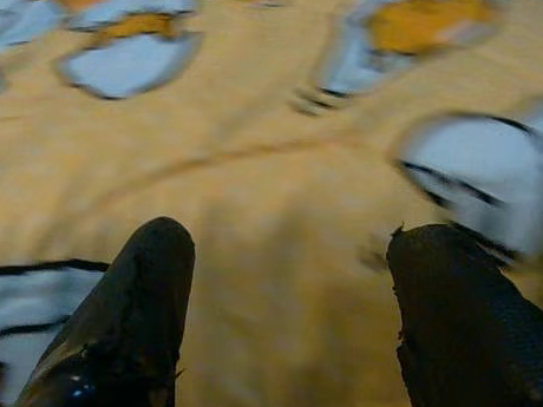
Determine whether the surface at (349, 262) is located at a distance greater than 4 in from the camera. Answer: Yes.
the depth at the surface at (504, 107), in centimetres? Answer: Approx. 30.4 cm.
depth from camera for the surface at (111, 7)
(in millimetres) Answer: Approx. 497 mm.
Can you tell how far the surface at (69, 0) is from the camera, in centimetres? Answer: Approx. 53.4 cm.
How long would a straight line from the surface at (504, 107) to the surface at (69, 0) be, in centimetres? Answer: Approx. 47.1 cm.
